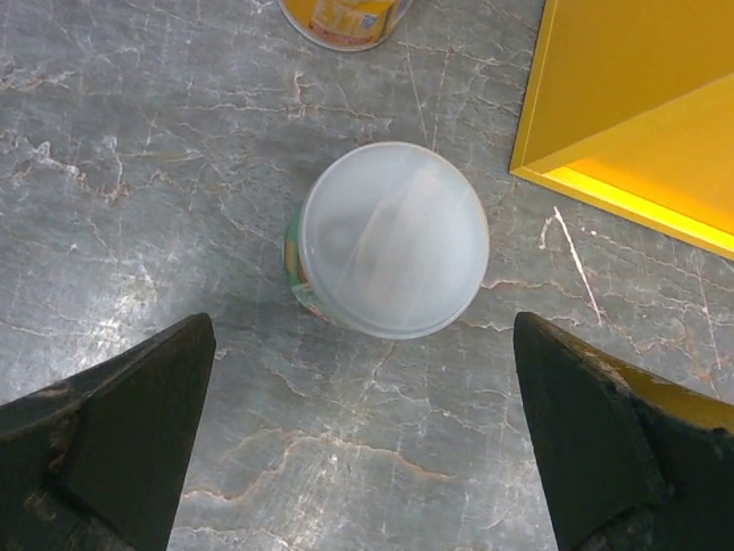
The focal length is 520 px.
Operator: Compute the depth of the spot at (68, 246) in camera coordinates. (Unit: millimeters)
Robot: Seen from the camera, the spot at (68, 246) lies at a depth of 208 mm.
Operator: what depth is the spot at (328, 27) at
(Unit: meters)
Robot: The spot at (328, 27) sits 0.225 m from the camera.
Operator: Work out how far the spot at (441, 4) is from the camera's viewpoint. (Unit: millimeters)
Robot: The z-distance from the camera to the spot at (441, 4) is 264 mm.
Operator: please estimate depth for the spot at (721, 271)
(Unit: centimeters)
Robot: The z-distance from the camera to the spot at (721, 271) is 31.0 cm.
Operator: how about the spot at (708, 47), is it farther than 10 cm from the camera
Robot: yes
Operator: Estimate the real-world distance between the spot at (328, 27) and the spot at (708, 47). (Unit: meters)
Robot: The straight-line distance between the spot at (328, 27) and the spot at (708, 47) is 0.147 m.
